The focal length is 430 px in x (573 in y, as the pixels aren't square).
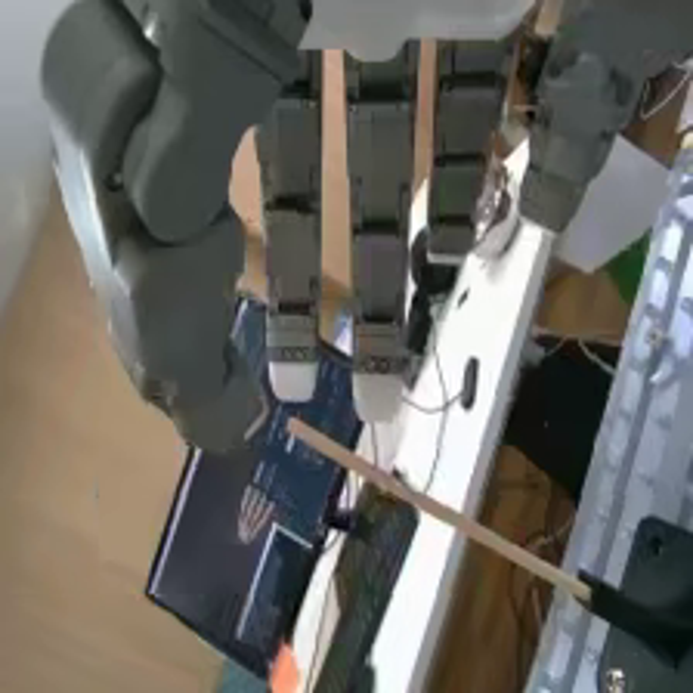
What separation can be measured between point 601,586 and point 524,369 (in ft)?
2.95

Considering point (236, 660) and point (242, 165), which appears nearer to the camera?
point (236, 660)

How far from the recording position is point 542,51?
2.63 meters

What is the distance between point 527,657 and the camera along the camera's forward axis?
1.31 metres

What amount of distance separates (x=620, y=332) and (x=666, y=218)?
52.34 inches

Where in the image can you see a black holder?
[641, 595]

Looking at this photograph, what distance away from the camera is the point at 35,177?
91.46 inches

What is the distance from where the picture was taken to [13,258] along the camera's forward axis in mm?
2328

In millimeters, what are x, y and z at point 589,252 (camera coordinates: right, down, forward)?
(355, -104, 626)

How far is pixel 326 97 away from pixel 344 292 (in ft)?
2.95

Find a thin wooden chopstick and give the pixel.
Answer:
(450, 515)

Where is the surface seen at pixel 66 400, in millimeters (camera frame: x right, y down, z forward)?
(-1655, 245, 2446)

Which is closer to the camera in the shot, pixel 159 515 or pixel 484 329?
pixel 484 329

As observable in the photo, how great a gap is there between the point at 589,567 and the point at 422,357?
0.68 m

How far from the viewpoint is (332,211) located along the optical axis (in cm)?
250.9

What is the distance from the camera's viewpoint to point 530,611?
1.37m

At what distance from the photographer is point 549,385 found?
897 millimetres

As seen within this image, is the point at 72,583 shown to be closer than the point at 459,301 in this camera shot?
No

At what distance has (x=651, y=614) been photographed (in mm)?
173
